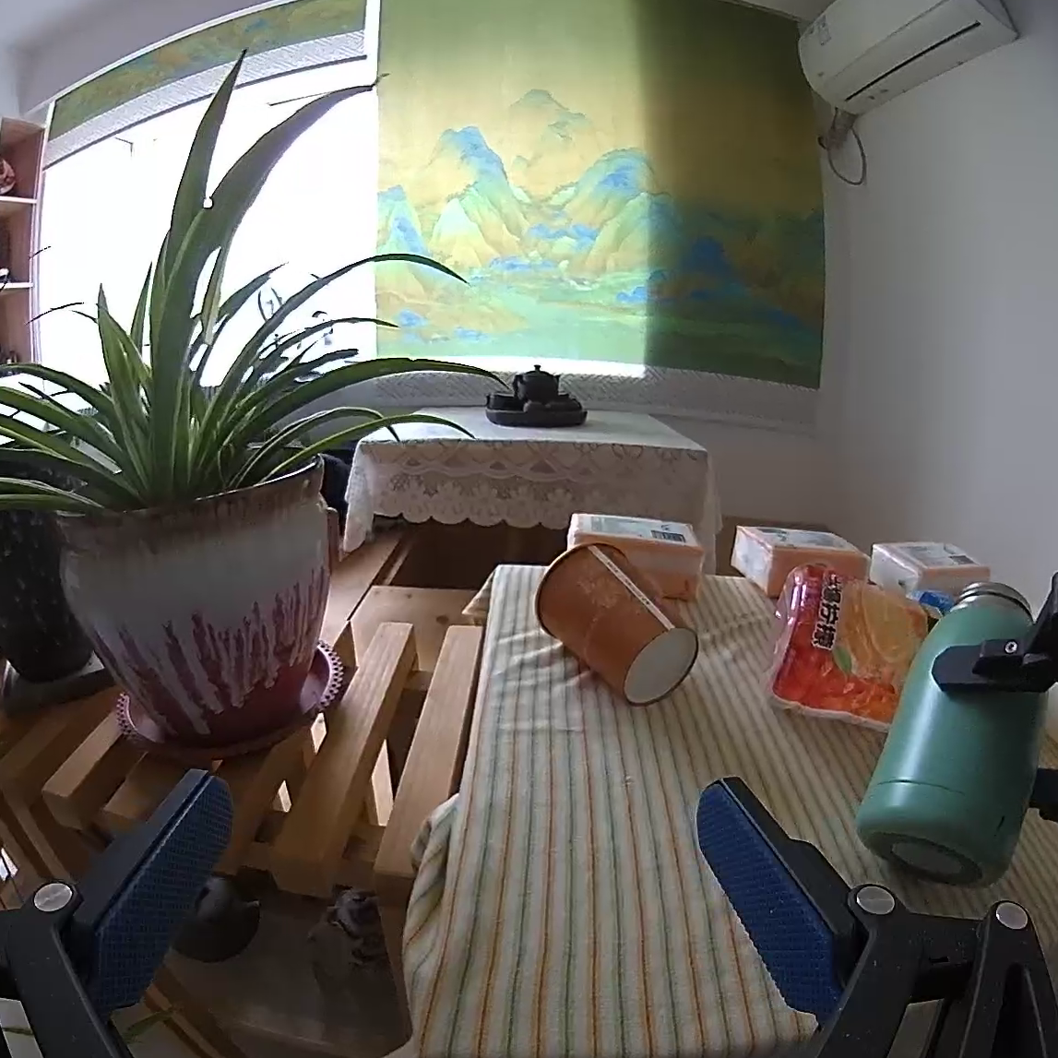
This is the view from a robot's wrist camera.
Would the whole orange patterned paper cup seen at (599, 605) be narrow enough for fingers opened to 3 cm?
No
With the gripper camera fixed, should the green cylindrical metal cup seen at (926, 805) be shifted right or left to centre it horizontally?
left
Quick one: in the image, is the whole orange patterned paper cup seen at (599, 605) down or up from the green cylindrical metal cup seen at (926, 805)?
up
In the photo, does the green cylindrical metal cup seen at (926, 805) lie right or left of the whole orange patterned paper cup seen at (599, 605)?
right
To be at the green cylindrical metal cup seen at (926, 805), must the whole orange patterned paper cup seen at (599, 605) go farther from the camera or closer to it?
closer
